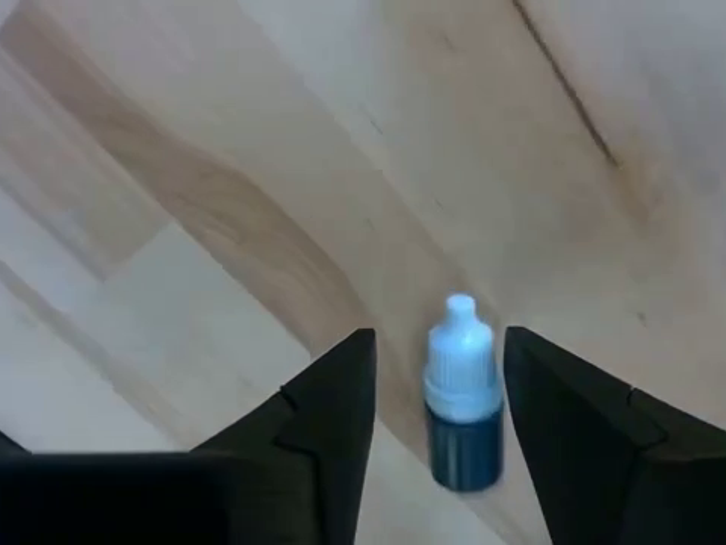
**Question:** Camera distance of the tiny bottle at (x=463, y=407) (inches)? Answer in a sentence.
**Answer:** Measured from the camera, the tiny bottle at (x=463, y=407) is 4.3in away.

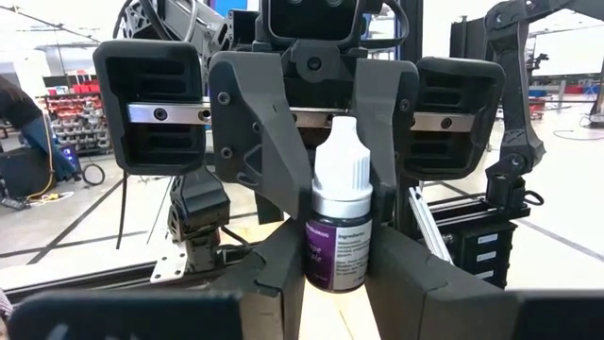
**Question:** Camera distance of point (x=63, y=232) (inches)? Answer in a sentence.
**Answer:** Measured from the camera, point (x=63, y=232) is 102.1in away.

